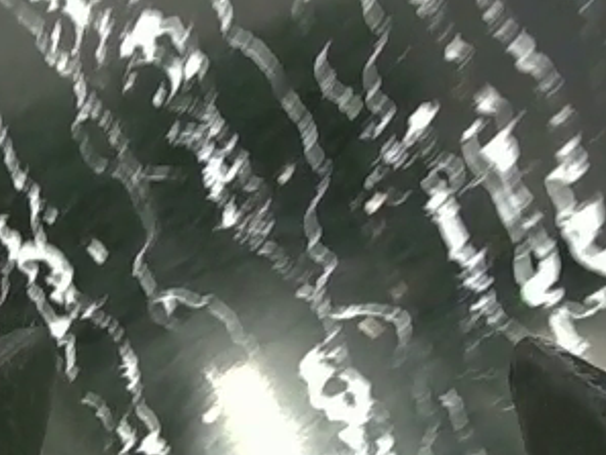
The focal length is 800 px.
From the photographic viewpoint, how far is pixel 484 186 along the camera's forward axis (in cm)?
43.6

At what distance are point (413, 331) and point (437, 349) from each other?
1.6cm

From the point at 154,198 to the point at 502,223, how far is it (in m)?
0.19

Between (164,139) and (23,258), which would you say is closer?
(23,258)

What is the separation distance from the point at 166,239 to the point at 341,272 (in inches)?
3.55

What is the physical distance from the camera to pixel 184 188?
15.70 inches

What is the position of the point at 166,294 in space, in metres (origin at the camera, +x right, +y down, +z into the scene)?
(-0.066, 0.033, 0.386)

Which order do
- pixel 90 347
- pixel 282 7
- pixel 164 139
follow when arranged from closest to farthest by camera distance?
1. pixel 90 347
2. pixel 164 139
3. pixel 282 7

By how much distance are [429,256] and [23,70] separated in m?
0.23

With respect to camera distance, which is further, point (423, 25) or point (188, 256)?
point (423, 25)

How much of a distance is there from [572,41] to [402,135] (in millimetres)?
125

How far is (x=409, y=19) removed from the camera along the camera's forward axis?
447 millimetres

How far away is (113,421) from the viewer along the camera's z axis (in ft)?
1.21

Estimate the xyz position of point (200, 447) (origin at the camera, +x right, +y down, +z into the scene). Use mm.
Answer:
(-49, 105, 375)

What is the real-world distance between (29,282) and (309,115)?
165mm

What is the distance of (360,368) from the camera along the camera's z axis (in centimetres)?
40.0

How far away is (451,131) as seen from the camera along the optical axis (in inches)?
17.27

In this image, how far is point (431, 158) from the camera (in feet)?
1.42

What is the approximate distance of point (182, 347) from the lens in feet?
1.25

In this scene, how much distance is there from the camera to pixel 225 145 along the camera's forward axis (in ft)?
1.34

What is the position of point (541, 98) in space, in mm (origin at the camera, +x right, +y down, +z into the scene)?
(136, -73, 456)

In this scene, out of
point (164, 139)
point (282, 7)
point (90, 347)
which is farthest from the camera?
point (282, 7)

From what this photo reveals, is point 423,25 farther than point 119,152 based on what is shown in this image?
Yes
